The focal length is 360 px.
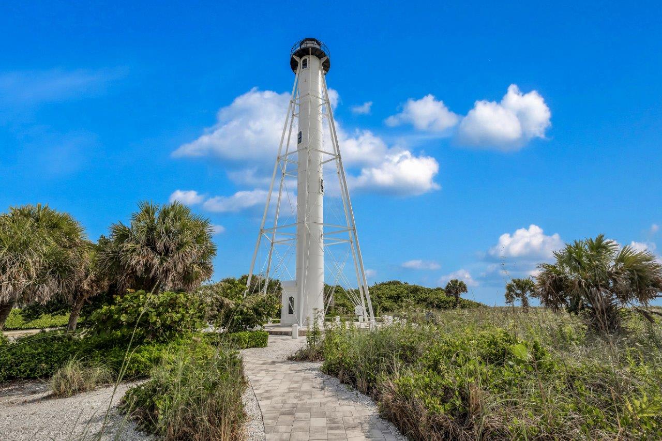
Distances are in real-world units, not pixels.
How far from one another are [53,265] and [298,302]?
12.1 metres

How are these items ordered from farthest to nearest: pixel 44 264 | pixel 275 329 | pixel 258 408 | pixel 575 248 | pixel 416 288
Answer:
1. pixel 416 288
2. pixel 275 329
3. pixel 44 264
4. pixel 575 248
5. pixel 258 408

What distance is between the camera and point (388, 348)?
25.2 ft

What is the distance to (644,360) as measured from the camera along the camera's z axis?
19.6 feet

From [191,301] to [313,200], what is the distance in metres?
13.3

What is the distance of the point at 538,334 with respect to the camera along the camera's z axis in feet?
21.6

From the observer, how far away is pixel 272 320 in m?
18.9

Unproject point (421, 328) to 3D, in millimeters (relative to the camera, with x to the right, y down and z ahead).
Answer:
(2073, 2471, 8359)

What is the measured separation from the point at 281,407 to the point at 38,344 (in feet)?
26.5

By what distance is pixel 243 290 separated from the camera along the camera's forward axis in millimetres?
16094

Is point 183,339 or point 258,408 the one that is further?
point 183,339

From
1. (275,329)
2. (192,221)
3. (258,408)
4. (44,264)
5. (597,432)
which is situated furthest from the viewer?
(275,329)

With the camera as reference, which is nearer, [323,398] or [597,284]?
[323,398]

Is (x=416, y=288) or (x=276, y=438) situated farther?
(x=416, y=288)

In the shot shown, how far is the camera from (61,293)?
12602mm

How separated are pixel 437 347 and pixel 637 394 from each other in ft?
8.99

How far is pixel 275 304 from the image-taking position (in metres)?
16.4

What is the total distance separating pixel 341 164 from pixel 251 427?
18.3 metres

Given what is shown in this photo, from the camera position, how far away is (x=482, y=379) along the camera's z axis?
195 inches

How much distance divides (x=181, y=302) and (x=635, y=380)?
28.6ft

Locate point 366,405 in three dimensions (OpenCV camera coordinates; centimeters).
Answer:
(60, 314, 619)

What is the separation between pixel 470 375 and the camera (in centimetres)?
509

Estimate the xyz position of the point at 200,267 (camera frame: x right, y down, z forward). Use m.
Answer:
(-5.28, 1.91, 14.78)
